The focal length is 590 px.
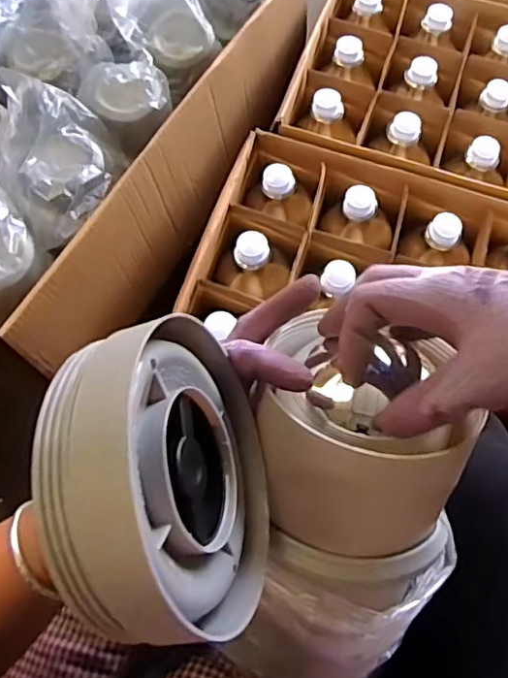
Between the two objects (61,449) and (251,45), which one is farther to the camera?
(251,45)

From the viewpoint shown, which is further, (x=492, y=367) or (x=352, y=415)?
(x=352, y=415)

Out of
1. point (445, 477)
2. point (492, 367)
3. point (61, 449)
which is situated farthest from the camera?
point (445, 477)

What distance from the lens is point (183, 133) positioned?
0.777 meters

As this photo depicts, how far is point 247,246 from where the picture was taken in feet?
2.459

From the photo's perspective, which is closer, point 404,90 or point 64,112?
point 64,112

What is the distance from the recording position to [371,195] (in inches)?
30.19

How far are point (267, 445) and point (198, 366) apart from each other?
67 millimetres

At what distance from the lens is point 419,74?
854mm

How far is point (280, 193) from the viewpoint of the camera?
798mm

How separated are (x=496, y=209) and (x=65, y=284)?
55.7 cm

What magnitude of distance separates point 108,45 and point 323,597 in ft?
2.583

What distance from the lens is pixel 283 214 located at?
835 mm

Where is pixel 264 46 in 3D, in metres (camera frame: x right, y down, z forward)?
(0.016, -0.442, 0.870)

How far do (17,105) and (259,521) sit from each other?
0.577m

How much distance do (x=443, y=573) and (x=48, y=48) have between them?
79.0 cm

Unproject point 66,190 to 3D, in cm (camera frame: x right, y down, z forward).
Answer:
(-22.3, -17.9, 72.0)

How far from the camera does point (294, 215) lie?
83.2cm

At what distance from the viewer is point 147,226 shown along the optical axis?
78.8cm

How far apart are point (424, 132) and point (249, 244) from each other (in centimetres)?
32.3

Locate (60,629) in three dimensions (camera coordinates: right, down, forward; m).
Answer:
(-0.144, 0.218, 0.469)

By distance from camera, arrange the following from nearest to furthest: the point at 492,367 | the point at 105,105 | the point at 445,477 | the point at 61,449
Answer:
1. the point at 61,449
2. the point at 492,367
3. the point at 445,477
4. the point at 105,105

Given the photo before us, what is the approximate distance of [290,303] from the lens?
0.360 meters
